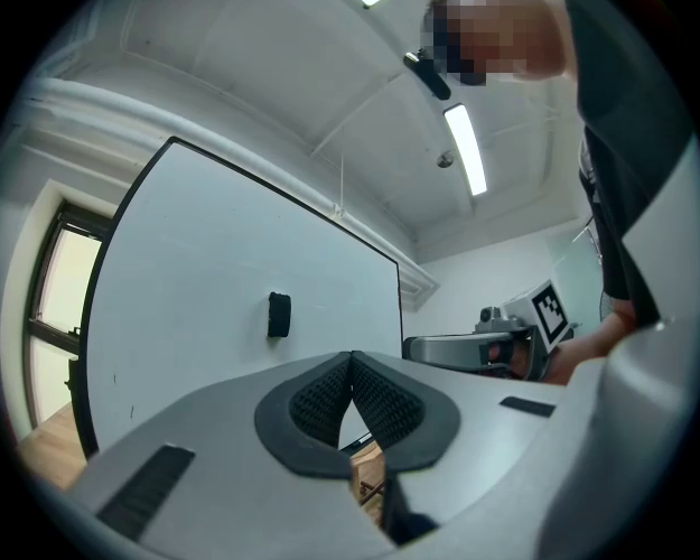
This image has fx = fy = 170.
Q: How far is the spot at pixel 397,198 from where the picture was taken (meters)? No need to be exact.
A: It's 2.5 m away.
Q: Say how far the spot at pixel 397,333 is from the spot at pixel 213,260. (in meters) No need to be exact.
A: It's about 0.9 m.
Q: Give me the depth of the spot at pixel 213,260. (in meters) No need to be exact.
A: I'd say 0.3 m.
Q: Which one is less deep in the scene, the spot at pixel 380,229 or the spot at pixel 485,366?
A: The nearer one is the spot at pixel 485,366.
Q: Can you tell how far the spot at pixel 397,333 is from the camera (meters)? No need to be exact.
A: Roughly 0.9 m.
